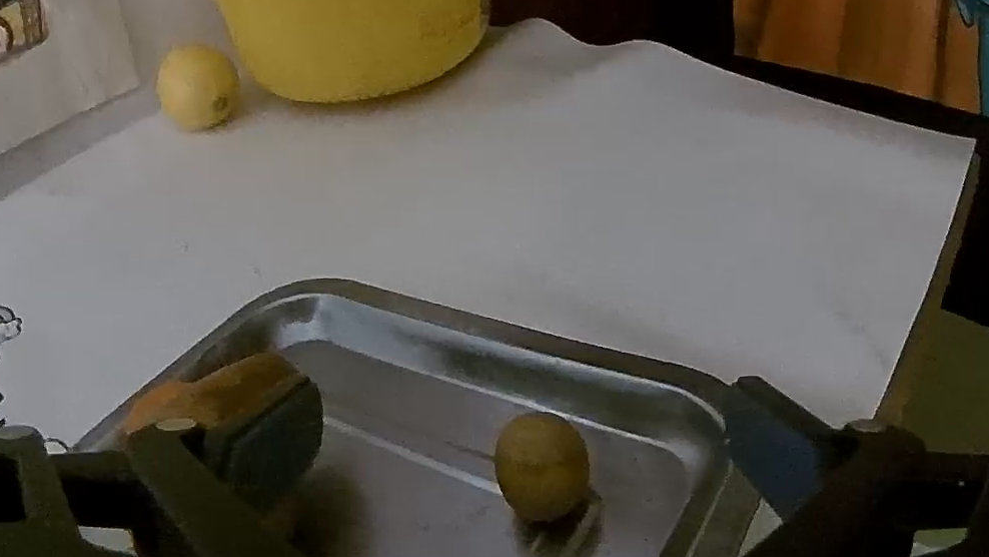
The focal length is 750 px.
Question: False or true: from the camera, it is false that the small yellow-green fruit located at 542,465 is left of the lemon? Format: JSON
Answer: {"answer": "true"}

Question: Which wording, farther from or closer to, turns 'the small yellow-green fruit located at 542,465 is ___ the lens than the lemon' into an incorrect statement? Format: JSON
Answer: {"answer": "farther from"}

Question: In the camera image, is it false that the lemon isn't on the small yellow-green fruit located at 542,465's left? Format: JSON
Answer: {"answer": "yes"}

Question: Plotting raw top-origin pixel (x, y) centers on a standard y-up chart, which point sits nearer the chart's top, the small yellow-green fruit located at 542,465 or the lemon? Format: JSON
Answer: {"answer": "the small yellow-green fruit"}

